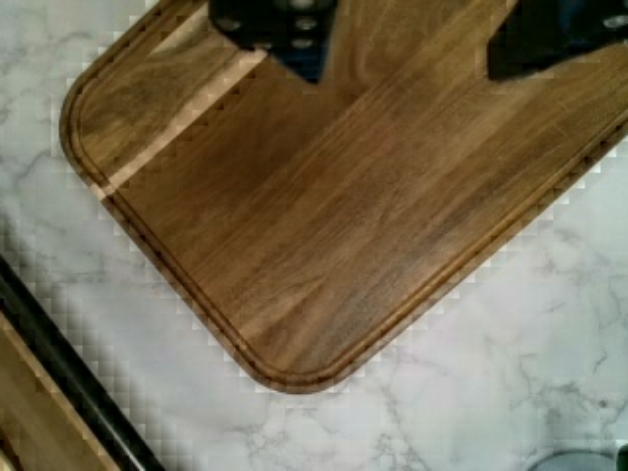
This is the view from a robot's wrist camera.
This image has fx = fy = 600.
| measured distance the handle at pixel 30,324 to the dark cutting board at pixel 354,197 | 239 millimeters. |
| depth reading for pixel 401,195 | 452 millimeters. |
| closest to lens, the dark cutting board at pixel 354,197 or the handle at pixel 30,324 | The handle. |
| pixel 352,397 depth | 457 millimeters. |
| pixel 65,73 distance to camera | 483 millimeters. |
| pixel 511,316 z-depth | 457 millimeters. |
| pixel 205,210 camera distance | 458 millimeters. |
